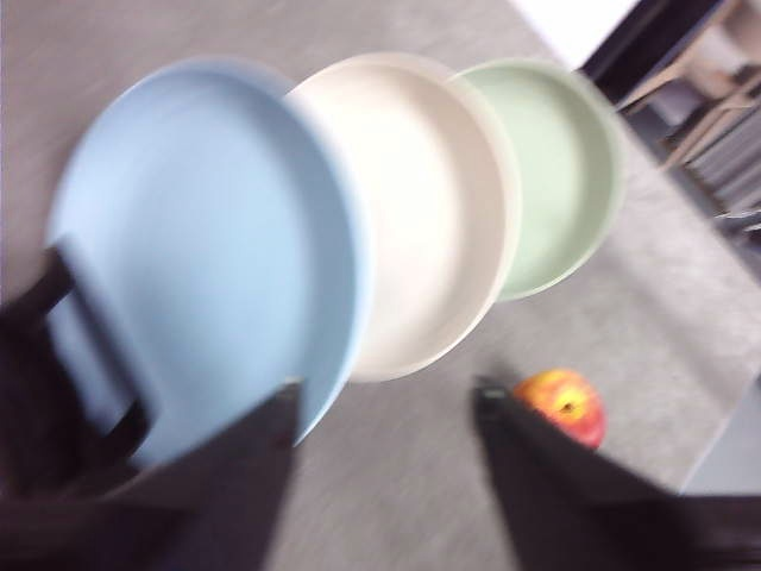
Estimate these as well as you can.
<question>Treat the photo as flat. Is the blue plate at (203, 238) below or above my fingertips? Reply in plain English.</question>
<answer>The blue plate at (203, 238) appears above the fingertips in the photo.</answer>
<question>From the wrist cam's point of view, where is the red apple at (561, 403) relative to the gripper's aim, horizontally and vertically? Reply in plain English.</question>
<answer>129 millimeters to the right and 152 millimeters down to line up with the red apple at (561, 403).</answer>
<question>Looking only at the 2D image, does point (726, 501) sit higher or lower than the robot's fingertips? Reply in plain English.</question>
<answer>In the 2D image, point (726, 501) appears lower than the robot's fingertips.</answer>
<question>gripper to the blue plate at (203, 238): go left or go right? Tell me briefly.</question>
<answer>Left, that's it.</answer>
